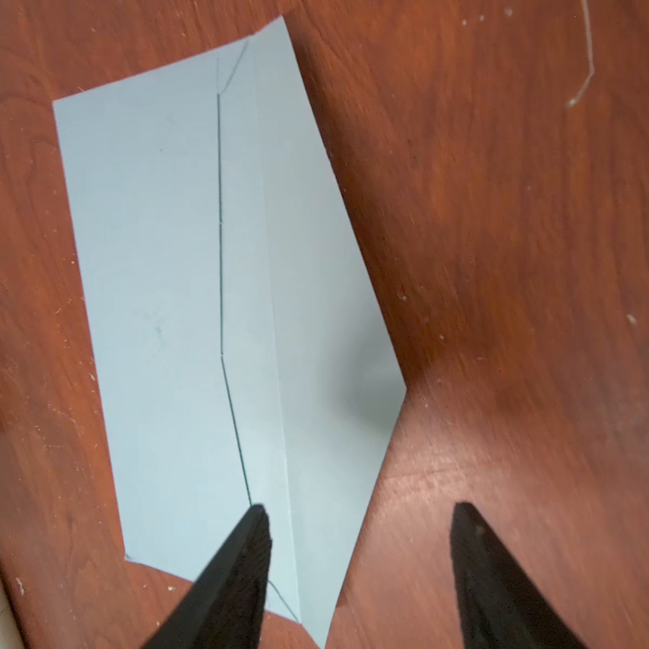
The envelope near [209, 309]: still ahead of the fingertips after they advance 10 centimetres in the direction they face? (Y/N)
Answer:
N
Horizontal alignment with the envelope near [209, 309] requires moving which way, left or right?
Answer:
Left
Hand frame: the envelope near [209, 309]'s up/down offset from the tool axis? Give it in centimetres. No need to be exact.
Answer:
Up by 2 centimetres
